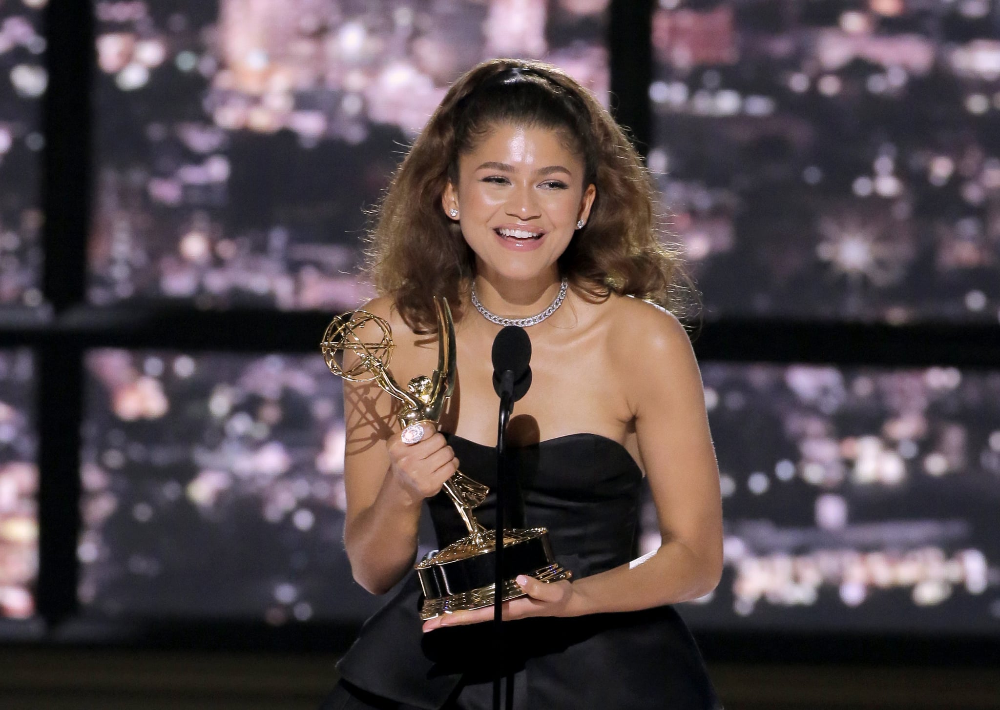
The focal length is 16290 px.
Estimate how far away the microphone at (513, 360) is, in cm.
1906.9
